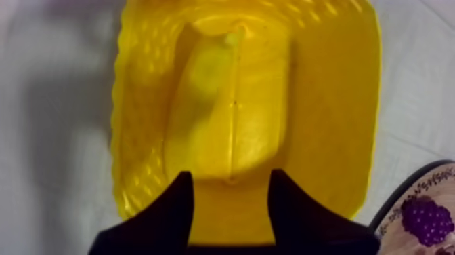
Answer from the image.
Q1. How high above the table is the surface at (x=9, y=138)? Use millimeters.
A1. It's 0 millimetres up.

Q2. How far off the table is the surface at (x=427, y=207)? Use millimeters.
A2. It's 35 millimetres up.

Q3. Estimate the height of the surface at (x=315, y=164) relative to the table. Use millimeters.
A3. Its height is 52 millimetres.

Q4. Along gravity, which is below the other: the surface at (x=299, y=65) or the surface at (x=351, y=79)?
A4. The surface at (x=299, y=65) is lower.

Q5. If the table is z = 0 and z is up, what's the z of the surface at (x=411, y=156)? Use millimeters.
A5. Its height is 0 millimetres.

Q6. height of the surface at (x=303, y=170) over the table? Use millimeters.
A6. Its height is 38 millimetres.

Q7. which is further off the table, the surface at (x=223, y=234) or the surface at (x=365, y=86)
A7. The surface at (x=365, y=86) is higher.

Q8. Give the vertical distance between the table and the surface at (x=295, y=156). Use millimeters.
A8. It's 24 millimetres up.

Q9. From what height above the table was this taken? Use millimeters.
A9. The camera is at 280 millimetres.

